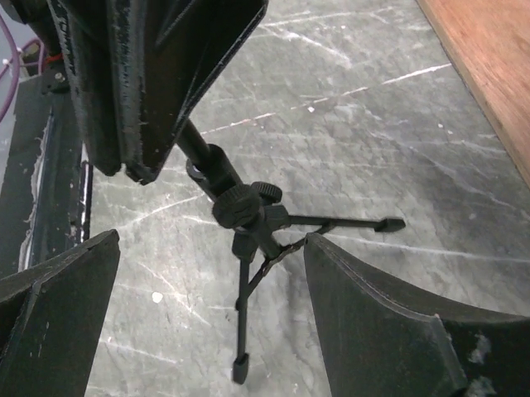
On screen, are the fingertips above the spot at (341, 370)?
Yes.
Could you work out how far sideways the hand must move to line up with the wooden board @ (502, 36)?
10.9 in to the right.
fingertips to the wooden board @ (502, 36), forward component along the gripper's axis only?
~10.3 in.
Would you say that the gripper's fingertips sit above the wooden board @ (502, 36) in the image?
No.
